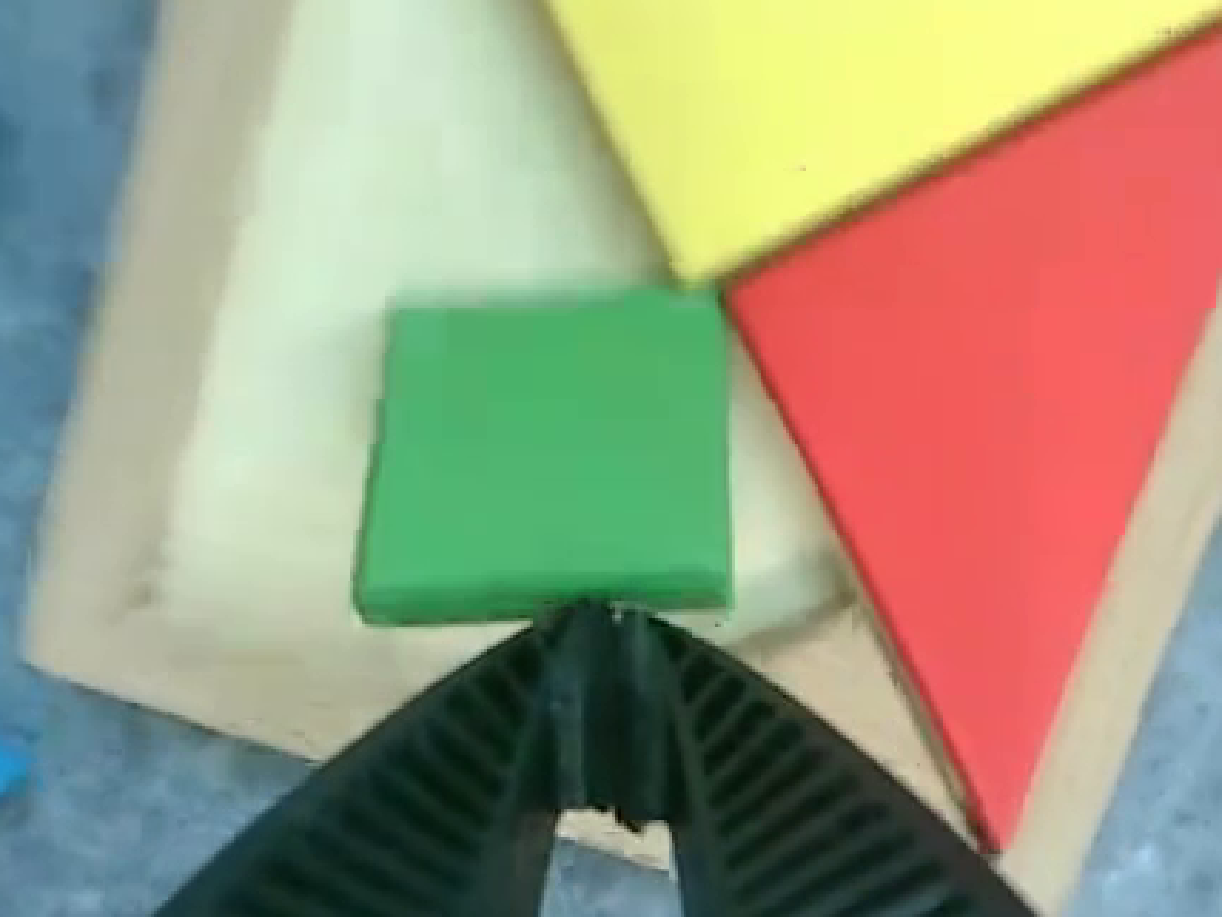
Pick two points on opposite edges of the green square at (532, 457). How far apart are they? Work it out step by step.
Physical size ~ 3.6 cm
Edge pixels: (371, 457), (730, 457)
Apparent size = 730 - 371 = 359 px
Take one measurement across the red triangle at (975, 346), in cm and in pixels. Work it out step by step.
Physical size ~ 4.6 cm
Edge pixels: (761, 266), (1167, 419)
Apparent size = sqrt((1167 - 761)**2 + (419 - 266)**2) = 434 px
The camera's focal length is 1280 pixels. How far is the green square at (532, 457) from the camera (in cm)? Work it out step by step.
Distance from the camera = focal length * physical size / apparent size = 1280 * 3.6 / 359 = 12.8 cm
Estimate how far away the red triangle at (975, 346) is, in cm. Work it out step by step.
Distance from the camera = focal length * physical size / apparent size = 1280 * 4.6 / 434 = 13.6 cm
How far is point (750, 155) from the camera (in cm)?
13.4
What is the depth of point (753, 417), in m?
0.140
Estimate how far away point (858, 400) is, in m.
0.137
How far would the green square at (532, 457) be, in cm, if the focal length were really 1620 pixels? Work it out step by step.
Distance from the camera = focal length * physical size / apparent size = 1620 * 3.6 / 359 = 16.2 cm
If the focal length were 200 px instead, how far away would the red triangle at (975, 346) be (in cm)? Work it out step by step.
Distance from the camera = focal length * physical size / apparent size = 200 * 4.6 / 434 = 2.1 cm
